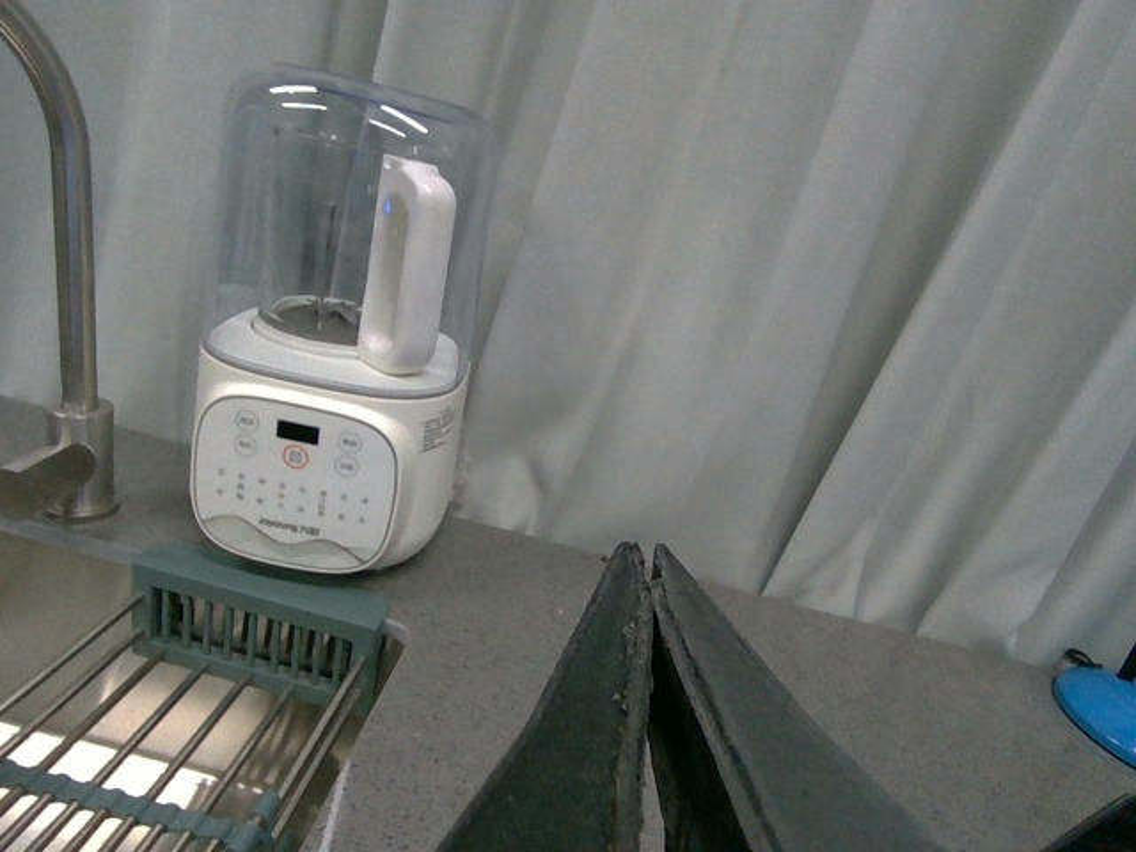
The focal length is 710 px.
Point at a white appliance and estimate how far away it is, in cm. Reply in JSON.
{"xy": [332, 373], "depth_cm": 51.0}
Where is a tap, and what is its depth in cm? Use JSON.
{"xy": [64, 480], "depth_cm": 51.6}
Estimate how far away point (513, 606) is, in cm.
59.6
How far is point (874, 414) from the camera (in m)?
0.626
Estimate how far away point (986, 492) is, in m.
0.660
